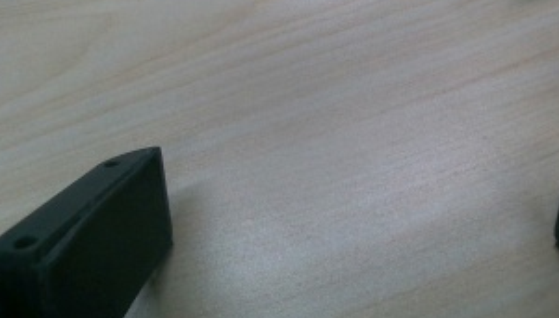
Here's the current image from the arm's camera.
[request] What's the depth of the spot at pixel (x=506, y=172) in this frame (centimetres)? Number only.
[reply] 10.3
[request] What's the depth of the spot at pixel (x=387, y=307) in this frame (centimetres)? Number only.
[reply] 9.4
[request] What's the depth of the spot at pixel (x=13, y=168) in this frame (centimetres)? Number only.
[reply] 11.8
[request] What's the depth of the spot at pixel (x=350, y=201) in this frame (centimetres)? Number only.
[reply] 10.4
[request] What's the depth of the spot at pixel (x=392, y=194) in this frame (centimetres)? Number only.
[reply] 10.4
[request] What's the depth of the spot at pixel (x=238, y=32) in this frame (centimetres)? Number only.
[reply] 13.0
